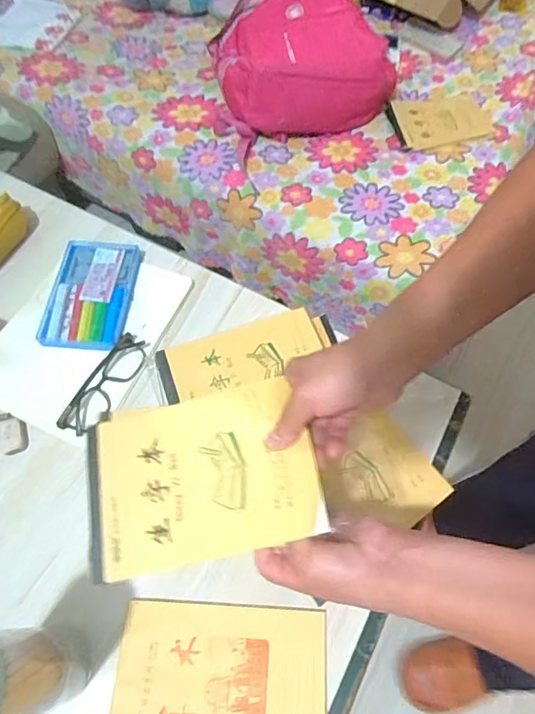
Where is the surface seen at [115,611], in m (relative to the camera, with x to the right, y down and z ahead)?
(-0.146, 0.243, 0.455)

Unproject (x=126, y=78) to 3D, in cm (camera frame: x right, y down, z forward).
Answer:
(-33.1, -65.2, 111.3)

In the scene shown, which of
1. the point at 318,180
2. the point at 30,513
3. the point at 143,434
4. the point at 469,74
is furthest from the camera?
the point at 469,74

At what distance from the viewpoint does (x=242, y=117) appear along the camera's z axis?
98.3cm

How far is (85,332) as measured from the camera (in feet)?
1.920

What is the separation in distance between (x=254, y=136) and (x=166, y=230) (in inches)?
13.28

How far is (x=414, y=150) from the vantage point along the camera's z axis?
3.281 ft

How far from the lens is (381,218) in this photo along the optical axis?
92.5cm

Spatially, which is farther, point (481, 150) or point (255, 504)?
point (481, 150)

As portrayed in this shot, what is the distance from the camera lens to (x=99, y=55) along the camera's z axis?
1.167 m

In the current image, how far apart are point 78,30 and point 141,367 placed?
108.7cm

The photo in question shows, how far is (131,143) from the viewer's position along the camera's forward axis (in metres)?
1.035

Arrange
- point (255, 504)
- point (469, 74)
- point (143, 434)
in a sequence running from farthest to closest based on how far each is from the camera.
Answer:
point (469, 74) → point (143, 434) → point (255, 504)

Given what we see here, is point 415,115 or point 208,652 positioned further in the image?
point 415,115

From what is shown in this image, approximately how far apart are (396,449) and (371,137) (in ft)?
2.475

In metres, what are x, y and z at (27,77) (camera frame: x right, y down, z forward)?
(-0.563, -0.655, 1.114)

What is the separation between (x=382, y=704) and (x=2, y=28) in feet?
5.741

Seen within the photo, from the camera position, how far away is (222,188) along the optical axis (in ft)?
3.228

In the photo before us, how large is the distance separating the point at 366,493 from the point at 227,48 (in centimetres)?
103.1

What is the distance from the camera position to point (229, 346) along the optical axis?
22.24 inches

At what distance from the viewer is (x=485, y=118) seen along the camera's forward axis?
1.040 meters

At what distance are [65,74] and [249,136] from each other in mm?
499
